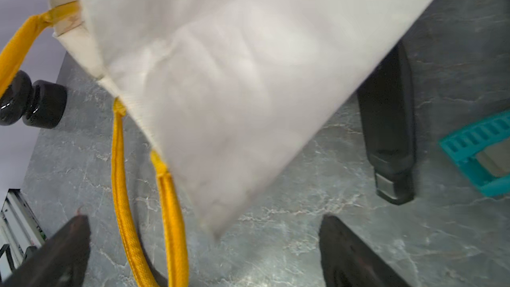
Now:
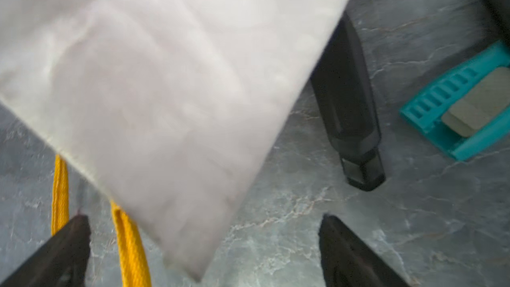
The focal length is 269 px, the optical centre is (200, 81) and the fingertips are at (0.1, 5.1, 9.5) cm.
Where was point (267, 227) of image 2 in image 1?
[299, 217]
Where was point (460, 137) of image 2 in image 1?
[490, 176]
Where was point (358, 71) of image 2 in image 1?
[404, 99]
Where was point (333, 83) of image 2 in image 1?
[377, 106]
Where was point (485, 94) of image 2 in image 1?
out of view
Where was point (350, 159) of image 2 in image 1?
[383, 174]
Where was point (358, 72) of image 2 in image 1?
[405, 100]
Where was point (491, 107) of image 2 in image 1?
out of view
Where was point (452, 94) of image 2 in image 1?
[491, 136]
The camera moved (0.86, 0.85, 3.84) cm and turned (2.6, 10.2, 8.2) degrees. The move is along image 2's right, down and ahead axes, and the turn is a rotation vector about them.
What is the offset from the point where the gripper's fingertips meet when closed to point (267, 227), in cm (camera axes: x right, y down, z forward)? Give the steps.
In image 1: (299, 217)
Lens distortion: small, but non-square pixels can throw off triangulation
Estimated depth ~ 17.8 cm
Right of the camera ~ 4.4 cm
Down from the camera ~ 9.0 cm
Offset = (right, down, depth) - fingertips = (4.4, 9.0, 17.8) - (0.1, 5.1, 9.5) = (4.3, 3.9, 8.3) cm
Between the fingers? no
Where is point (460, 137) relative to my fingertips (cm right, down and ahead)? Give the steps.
In image 1: (490, 176)
Lens distortion: small
Without the rotation = (490, 176) rotated by (-2.6, -10.2, -8.2) degrees = (414, 141)
Disparity in x = 414 - 460 = -46 px
Pixels from centre = 414 - 200 = 214 px
Depth = (focal length * move right - pixels from centre * move ahead) / disparity = (269 * 0.86 - 214 * 3.84) / (-46) = (231.34 - 821.76) / (-46) = -590.42 / (-46) = 12.8 cm
Right of the camera ~ 12.4 cm
Down from the camera ~ 2.5 cm
Offset = (right, down, depth) - fingertips = (12.4, 2.5, 12.8) - (0.1, 5.1, 9.5) = (12.3, -2.6, 3.3) cm
Between the fingers? no
